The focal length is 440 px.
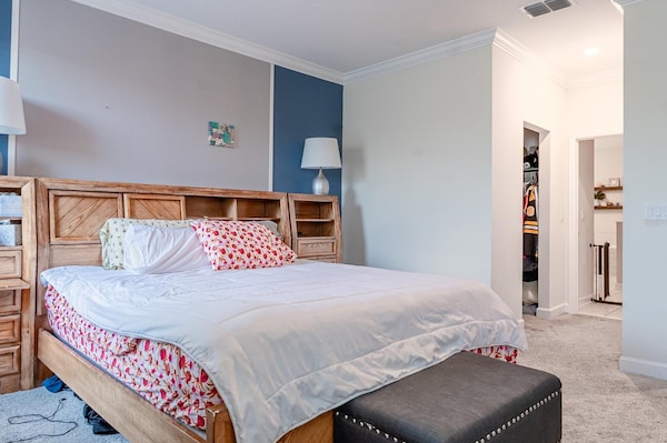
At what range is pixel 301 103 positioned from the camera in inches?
173

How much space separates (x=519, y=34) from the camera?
365cm

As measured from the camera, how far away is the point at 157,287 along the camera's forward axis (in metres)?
2.02

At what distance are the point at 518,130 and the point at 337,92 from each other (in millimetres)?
1909

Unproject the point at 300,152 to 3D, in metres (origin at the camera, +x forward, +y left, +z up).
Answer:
(4.38, 0.33, 0.69)

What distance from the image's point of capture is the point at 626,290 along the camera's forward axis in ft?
9.72

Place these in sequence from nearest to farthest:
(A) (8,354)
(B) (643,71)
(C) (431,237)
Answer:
(A) (8,354)
(B) (643,71)
(C) (431,237)

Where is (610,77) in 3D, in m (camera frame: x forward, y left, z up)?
(4.49, -2.84, 1.48)

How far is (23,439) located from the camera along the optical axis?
6.26ft

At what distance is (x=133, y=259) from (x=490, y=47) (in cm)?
318

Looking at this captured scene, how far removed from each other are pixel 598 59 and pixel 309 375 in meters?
4.28

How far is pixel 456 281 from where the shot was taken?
2344 millimetres

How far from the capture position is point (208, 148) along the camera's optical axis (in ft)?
12.0

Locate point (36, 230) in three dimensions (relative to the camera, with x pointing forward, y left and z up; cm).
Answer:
(257, 177, -5)

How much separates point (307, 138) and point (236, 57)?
103cm

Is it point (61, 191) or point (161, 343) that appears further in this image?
point (61, 191)

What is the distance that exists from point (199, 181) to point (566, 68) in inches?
147

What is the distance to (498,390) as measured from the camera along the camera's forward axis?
1544mm

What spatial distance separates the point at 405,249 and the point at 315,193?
104 cm

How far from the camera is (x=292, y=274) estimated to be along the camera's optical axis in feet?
8.33

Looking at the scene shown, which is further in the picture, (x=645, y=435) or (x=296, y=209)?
(x=296, y=209)

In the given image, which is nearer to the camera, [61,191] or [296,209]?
[61,191]

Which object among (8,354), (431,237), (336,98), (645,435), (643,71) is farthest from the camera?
(336,98)
